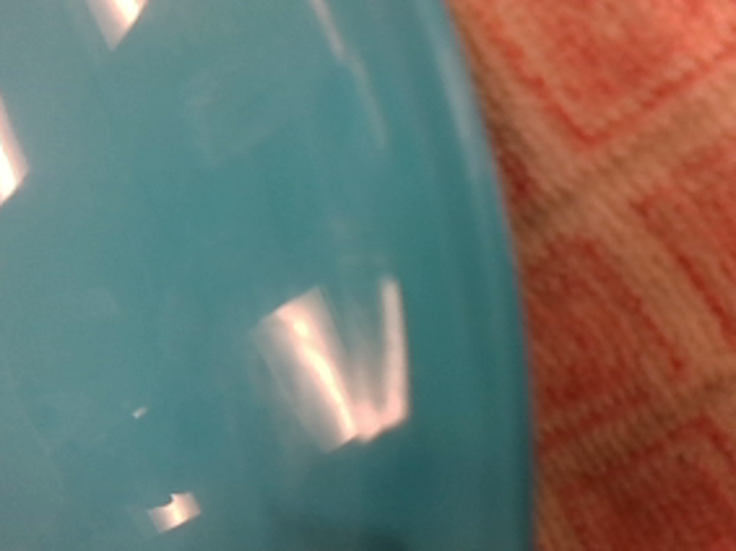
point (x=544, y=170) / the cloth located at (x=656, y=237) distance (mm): 11
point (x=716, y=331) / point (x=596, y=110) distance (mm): 21
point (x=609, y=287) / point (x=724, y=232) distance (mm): 10
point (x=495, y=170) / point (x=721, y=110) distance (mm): 19
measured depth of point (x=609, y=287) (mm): 71
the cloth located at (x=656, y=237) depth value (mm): 69
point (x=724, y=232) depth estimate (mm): 67
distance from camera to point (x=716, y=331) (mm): 68
